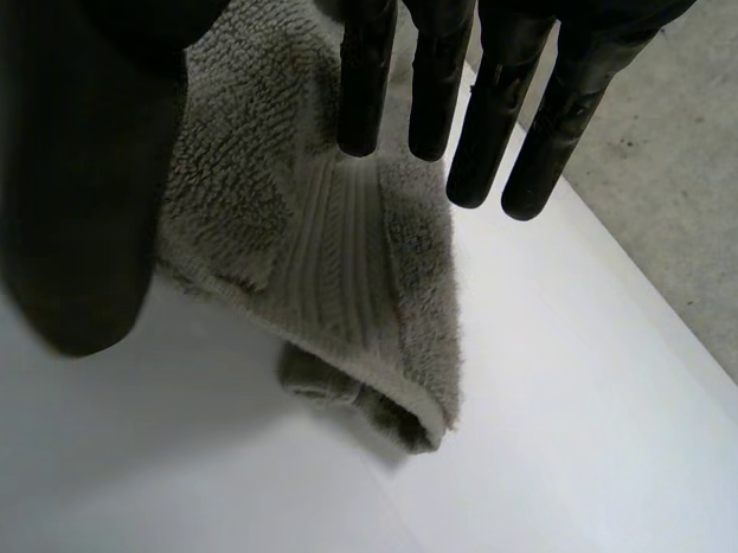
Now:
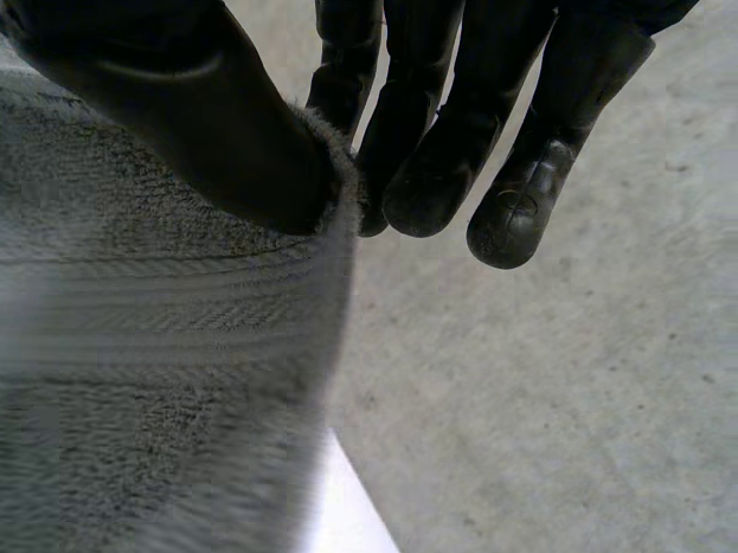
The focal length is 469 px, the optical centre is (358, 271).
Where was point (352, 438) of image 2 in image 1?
[603, 197]
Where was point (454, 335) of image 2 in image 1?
out of view
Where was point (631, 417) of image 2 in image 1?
out of view
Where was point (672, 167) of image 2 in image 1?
out of view
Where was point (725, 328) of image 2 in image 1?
out of view
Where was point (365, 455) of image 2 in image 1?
[623, 213]
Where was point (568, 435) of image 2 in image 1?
out of view
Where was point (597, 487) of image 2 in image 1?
out of view
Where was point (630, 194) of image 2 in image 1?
out of view
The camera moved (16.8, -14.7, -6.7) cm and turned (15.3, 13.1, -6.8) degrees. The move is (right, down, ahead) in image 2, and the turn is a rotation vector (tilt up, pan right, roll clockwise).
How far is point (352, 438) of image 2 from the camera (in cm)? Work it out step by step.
Match in image 1: (603, 197)
Lens distortion: small
Corrected for the turn = (603, 197) rotated by (-15.3, -13.1, 6.8) degrees = (478, 345)
Shift in x = 478 - 352 = 126 px
Pixels from centre = 478 - 358 = 120 px
Depth = (focal length * move right - pixels from centre * move ahead) / shift = (469 * 16.8 - 120 * (-6.7)) / 126 = (7879.2 - (-804)) / 126 = 8683.2 / 126 = 68.9 cm
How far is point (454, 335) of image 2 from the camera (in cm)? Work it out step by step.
Match in image 1: out of view, so can't triangulate
Estimated depth ~ 63.9 cm
